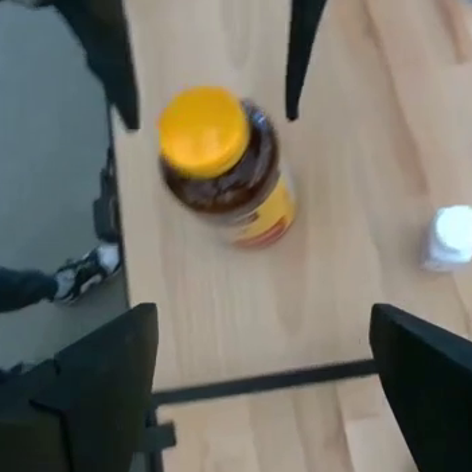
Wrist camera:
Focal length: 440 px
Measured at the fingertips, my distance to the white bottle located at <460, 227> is 317 mm.
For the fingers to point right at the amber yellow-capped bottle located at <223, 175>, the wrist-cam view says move up.
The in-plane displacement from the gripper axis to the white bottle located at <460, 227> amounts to 184 mm to the right and 58 mm down.
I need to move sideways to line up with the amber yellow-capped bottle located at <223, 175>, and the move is 14 mm to the left.
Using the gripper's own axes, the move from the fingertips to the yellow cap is 24 mm to the left, 39 mm up and 128 mm forward.
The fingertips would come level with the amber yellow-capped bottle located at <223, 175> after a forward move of 128 mm.
